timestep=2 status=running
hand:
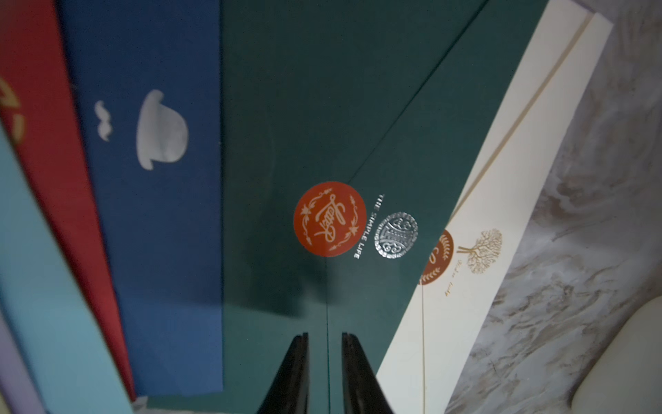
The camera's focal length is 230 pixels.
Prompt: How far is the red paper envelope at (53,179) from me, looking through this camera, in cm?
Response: 7.2 centimetres.

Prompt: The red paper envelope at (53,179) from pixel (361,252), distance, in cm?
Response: 11.2 centimetres.

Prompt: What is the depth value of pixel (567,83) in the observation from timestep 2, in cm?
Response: 11.5 centimetres.

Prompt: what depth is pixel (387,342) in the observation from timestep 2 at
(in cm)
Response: 13.1 centimetres.

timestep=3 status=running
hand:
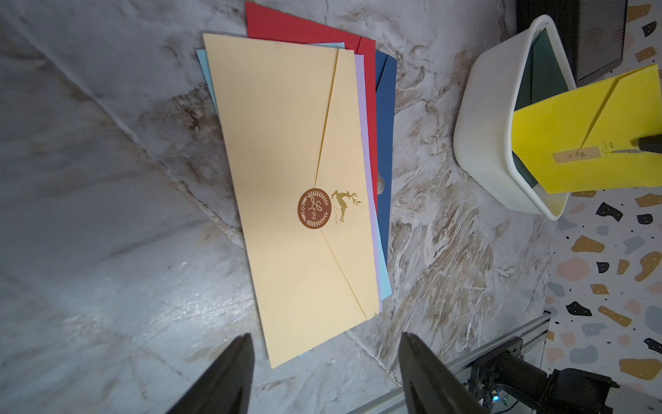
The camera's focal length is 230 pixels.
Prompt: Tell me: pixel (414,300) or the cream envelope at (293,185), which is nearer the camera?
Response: The cream envelope at (293,185).

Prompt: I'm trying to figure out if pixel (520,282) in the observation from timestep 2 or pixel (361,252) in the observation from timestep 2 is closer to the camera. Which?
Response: Pixel (361,252) in the observation from timestep 2.

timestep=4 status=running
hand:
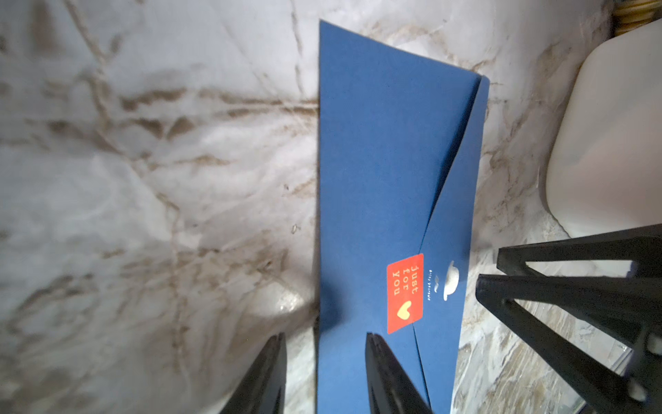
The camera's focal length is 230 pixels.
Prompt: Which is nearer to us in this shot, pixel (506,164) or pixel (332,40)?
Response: Pixel (332,40).

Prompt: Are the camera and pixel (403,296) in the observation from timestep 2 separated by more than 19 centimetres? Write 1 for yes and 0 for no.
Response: 0

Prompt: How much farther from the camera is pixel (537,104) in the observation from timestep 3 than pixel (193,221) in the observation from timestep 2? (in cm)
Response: 16.7 centimetres.

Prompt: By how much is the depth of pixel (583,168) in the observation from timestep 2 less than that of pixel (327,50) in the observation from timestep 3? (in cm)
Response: 5.1 centimetres.

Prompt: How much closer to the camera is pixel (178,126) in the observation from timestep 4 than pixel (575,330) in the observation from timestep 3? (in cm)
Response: 49.1 centimetres.

